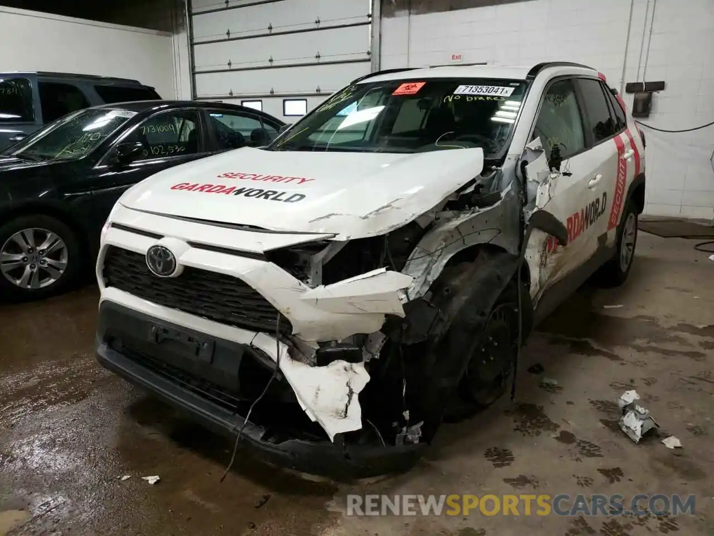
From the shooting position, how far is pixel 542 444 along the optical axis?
7.79 feet

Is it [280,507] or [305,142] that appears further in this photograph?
[305,142]

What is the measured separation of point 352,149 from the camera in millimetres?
2781

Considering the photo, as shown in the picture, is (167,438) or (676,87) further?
(676,87)

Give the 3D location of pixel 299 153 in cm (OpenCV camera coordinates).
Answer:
(-30, -59, 275)

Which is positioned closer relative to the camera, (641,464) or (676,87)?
(641,464)

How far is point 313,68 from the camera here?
9328 mm

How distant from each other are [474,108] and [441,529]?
2.03m

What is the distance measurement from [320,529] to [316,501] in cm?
15

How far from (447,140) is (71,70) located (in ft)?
31.4

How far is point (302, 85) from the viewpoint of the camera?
9.52 m

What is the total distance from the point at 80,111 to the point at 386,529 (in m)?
4.67

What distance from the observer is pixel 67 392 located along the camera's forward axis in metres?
2.85

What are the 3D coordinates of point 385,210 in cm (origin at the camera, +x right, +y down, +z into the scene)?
(10, -20, 186)

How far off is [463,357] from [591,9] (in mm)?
6665

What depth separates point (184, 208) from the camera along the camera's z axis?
208 centimetres

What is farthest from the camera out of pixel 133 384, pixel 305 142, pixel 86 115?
pixel 86 115

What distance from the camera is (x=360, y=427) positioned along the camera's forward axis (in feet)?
5.75

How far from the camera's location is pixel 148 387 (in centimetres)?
214

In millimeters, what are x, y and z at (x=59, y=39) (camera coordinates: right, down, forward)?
(-5314, -4086, 9594)

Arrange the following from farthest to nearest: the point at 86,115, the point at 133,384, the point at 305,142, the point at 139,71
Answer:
the point at 139,71
the point at 86,115
the point at 305,142
the point at 133,384

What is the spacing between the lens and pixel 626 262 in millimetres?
4441

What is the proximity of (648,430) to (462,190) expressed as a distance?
1.38 meters
